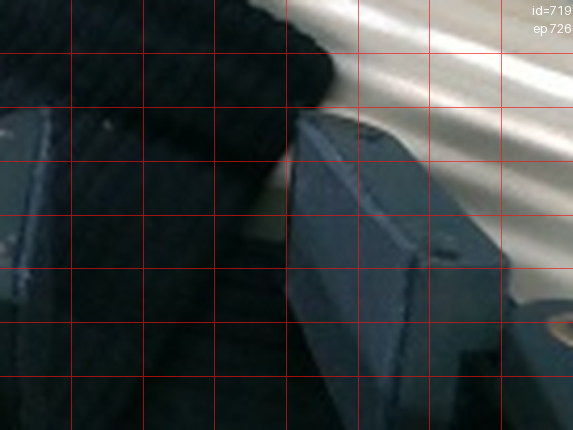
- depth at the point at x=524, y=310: 7.9 cm
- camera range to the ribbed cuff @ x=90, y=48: 11.5 cm
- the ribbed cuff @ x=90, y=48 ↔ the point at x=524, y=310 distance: 6.3 cm
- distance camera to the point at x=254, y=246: 11.3 cm
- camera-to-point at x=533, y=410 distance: 7.0 cm
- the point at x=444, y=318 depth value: 7.8 cm
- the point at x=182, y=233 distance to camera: 10.9 cm
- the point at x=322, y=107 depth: 11.9 cm
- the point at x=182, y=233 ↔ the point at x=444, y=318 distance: 4.0 cm
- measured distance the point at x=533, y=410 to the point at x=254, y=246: 4.9 cm
